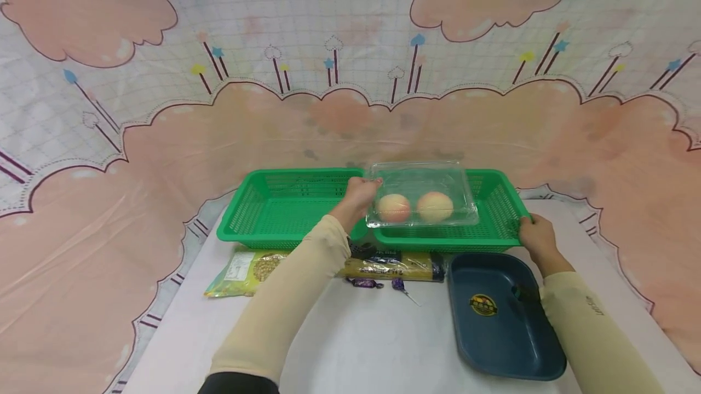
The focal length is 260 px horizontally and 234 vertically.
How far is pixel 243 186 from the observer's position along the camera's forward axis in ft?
2.29

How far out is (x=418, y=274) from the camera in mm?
587

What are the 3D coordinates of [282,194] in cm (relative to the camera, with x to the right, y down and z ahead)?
(-23.0, -1.1, 80.2)

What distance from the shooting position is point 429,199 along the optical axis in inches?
21.42

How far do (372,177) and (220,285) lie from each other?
0.43 metres

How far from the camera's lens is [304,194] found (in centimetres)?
80.4

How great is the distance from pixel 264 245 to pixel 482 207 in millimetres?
605

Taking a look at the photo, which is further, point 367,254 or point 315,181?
point 315,181

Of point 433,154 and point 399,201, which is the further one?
point 433,154

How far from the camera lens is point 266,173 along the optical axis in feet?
2.46

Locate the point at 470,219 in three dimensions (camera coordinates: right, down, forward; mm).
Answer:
(228, 49, 530)

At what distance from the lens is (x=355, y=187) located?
20.09 inches

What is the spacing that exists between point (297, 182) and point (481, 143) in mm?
513

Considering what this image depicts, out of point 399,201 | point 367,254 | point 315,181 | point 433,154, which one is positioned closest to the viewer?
point 367,254

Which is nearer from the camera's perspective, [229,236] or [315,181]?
[229,236]

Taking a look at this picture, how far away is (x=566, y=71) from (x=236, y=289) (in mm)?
817

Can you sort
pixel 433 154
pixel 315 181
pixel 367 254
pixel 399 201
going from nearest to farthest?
pixel 367 254 < pixel 399 201 < pixel 433 154 < pixel 315 181

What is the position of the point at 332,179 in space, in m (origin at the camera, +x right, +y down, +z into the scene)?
(-0.075, -0.059, 0.776)

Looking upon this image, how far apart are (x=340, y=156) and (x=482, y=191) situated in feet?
1.35

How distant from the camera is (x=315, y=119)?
0.62 meters

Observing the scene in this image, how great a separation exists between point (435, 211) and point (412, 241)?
0.13 meters

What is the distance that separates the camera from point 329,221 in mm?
429

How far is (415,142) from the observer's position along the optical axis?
0.66m
